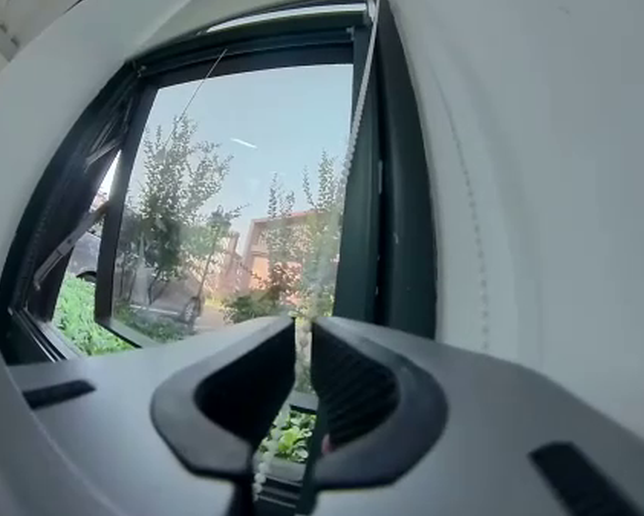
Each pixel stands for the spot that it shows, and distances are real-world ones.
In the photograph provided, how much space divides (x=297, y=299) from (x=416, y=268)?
29.2 cm

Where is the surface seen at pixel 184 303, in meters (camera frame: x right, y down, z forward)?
(-0.304, 0.115, 0.479)

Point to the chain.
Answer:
(303,343)

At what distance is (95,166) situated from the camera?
417 mm

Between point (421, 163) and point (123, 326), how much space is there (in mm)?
748

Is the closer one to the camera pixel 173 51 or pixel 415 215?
pixel 415 215

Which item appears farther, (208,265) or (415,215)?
(208,265)

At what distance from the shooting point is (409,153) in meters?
0.210

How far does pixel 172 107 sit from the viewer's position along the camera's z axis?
0.496 m

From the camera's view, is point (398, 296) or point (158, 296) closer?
point (398, 296)

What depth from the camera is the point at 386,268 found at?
0.704 ft

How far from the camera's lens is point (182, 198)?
481mm

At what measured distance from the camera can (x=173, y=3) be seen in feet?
1.367

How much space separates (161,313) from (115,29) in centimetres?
81.2

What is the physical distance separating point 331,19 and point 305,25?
2.32 inches

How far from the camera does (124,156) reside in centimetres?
48.3

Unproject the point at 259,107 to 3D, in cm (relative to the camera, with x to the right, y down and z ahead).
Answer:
(-14.7, -34.9, 45.5)

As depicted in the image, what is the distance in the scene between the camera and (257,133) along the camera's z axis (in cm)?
45.4
